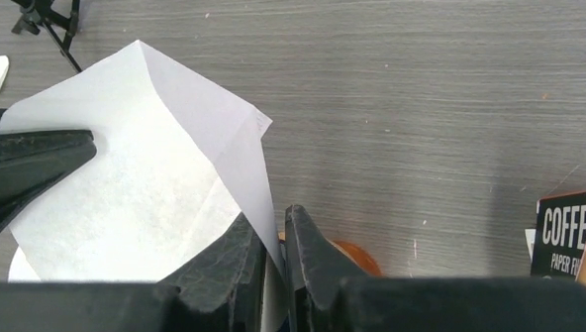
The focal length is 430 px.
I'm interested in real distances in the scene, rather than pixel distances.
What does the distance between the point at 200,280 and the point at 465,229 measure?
0.34 metres

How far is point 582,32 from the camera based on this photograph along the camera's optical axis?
0.37 meters

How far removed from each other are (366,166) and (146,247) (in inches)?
10.96

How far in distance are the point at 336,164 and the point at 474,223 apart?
0.14 m

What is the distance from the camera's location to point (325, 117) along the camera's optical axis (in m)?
0.43

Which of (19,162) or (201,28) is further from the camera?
(201,28)

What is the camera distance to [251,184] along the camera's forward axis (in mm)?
126

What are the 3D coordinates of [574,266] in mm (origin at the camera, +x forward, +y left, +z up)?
(266, -173, -62)

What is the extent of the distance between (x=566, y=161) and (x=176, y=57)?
40.7cm

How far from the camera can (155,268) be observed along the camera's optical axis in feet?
0.55

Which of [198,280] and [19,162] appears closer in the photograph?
[198,280]

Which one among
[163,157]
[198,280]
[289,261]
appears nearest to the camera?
[198,280]

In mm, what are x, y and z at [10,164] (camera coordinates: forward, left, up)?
(120, 81, 1)

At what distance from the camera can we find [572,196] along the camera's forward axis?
28.5cm

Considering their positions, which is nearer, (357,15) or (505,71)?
(505,71)

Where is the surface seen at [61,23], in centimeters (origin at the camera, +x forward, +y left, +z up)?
(51.8, 28.7, 17.7)

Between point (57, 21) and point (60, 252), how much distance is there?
44.9 cm

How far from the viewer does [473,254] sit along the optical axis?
37.4 centimetres

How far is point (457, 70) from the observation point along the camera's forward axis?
0.40 m

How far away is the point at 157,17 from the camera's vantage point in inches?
20.10

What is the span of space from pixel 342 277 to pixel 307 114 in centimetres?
36.1

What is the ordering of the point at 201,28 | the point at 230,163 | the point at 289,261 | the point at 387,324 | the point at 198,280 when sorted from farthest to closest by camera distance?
1. the point at 201,28
2. the point at 230,163
3. the point at 289,261
4. the point at 198,280
5. the point at 387,324

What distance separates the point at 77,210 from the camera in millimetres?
162
